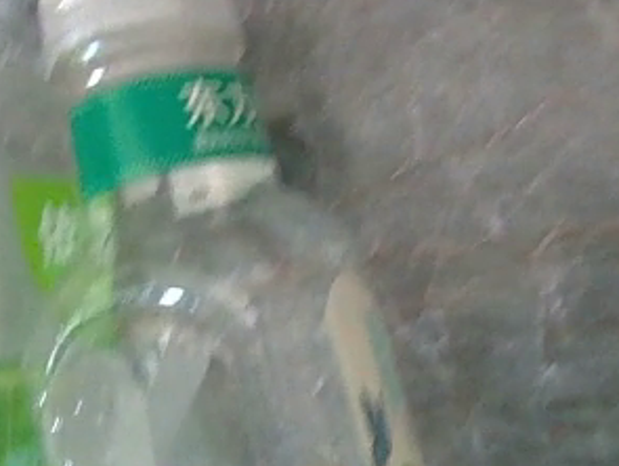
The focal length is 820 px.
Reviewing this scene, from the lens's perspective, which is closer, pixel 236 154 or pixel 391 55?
pixel 236 154

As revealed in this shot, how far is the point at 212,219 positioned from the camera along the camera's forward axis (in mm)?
149

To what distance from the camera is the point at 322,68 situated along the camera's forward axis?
18.5 cm

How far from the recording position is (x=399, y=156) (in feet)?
0.586

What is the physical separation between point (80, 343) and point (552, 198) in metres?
0.096

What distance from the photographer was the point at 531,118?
0.169 m

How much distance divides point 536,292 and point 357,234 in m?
0.040

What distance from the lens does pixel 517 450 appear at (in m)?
0.170

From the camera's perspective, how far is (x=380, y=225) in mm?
180

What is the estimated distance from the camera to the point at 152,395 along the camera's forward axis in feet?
0.477

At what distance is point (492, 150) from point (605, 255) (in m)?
0.031

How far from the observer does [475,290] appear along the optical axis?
0.567 feet

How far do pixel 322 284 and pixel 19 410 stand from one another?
0.064 meters

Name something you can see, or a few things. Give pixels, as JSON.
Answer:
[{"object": "green neck band", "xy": [164, 131]}]

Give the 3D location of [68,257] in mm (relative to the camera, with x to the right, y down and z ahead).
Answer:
(-50, 5, 171)

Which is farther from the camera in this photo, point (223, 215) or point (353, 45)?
point (353, 45)

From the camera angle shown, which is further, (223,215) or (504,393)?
(504,393)

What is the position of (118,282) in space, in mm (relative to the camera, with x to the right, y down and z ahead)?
(-34, 8, 150)
